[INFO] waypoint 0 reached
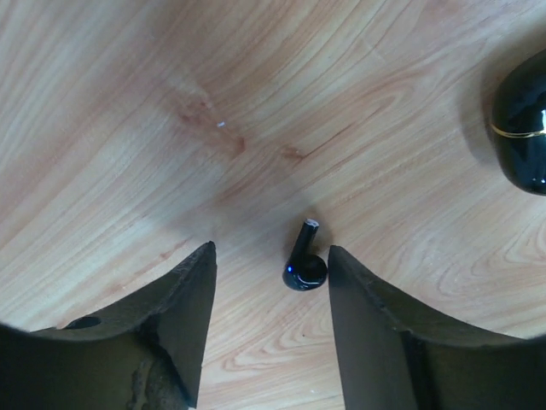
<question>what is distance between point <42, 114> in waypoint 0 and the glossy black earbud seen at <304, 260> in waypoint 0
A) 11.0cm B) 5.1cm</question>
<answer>A)</answer>
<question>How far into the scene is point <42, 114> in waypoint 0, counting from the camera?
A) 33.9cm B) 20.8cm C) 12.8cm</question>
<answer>C)</answer>
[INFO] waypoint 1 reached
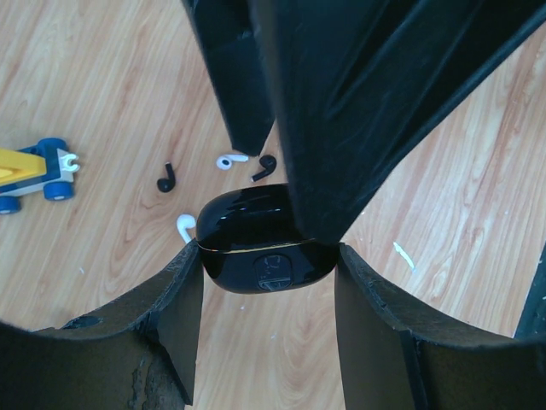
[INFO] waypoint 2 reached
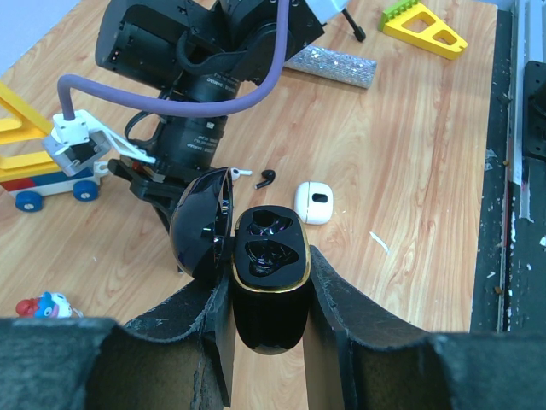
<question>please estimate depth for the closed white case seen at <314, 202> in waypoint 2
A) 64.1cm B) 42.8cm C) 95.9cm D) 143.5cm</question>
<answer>B)</answer>
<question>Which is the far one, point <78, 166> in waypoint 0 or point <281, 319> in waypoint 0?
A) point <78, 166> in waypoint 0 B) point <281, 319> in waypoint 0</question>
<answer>B)</answer>
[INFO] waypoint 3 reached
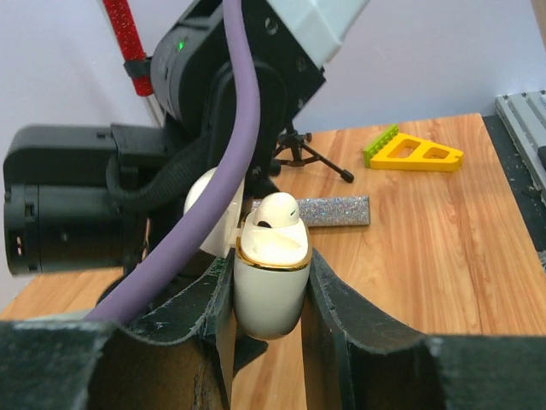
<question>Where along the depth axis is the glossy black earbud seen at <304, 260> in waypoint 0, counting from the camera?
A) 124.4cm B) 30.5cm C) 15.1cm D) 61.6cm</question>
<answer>C)</answer>
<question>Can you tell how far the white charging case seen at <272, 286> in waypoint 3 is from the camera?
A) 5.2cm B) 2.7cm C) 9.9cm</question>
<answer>C)</answer>
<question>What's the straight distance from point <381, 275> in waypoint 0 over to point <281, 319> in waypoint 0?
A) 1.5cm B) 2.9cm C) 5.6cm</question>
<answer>C)</answer>
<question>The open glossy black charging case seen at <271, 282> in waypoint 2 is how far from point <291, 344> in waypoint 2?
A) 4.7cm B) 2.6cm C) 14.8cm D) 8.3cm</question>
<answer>B)</answer>
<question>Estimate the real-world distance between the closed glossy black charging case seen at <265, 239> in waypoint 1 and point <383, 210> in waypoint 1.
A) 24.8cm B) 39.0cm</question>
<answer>A)</answer>
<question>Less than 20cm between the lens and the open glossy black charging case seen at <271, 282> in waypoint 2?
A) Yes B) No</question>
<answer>A)</answer>
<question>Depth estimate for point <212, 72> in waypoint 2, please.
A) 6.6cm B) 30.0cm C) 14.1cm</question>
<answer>B)</answer>
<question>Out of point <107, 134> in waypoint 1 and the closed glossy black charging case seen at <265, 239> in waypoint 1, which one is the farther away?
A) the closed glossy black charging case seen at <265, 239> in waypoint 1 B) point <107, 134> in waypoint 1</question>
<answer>B)</answer>
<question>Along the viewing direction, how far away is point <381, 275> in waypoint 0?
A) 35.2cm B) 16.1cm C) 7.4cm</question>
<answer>B)</answer>
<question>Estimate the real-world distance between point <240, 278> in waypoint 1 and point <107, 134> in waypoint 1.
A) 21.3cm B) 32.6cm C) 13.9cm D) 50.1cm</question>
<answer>B)</answer>
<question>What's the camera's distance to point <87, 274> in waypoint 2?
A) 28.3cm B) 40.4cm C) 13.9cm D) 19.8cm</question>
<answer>B)</answer>
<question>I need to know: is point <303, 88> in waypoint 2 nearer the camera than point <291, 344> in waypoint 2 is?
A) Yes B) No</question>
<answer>B)</answer>
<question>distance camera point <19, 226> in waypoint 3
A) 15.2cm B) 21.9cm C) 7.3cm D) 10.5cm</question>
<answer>A)</answer>
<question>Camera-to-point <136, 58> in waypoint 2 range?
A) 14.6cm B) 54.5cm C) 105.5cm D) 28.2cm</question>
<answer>D)</answer>
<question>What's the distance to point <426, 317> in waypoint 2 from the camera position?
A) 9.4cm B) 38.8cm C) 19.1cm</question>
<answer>B)</answer>
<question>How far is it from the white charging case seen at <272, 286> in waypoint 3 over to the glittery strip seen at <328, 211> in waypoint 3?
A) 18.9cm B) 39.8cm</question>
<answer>B)</answer>
